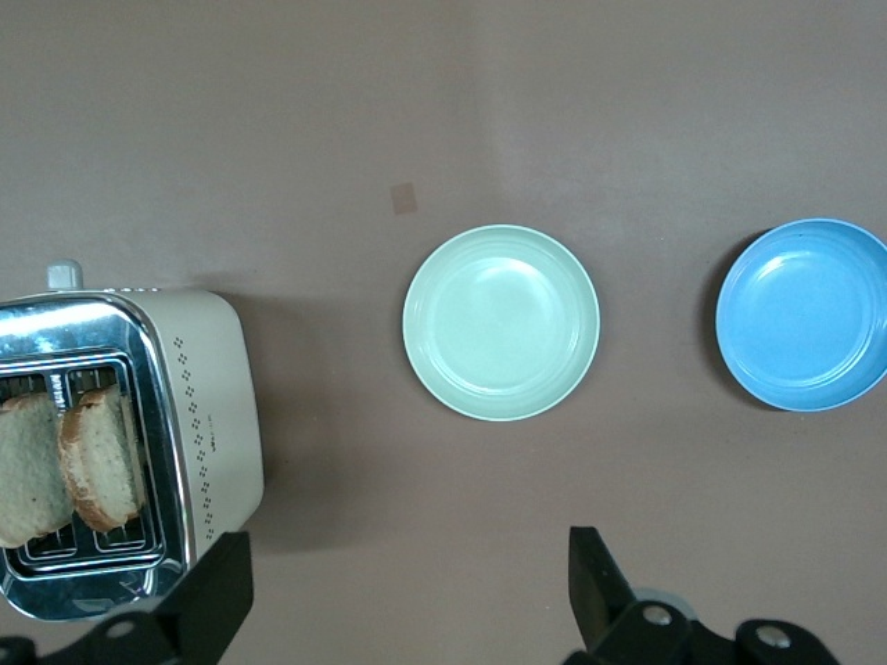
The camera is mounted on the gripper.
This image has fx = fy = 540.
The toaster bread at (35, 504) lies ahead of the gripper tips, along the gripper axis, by two hundred eighteen millimetres.
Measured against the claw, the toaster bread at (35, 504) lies left.
